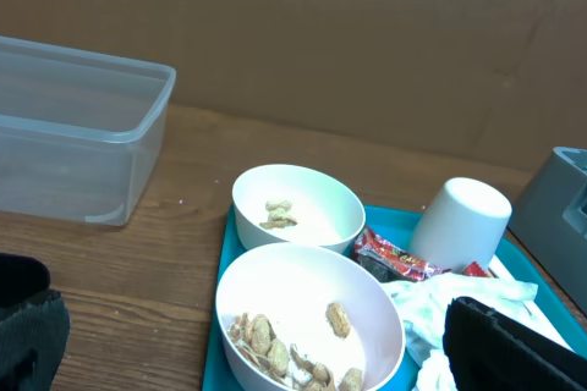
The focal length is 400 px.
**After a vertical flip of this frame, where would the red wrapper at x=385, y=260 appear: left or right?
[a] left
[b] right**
[b] right

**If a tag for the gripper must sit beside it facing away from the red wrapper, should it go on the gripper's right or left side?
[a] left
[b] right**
[a] left

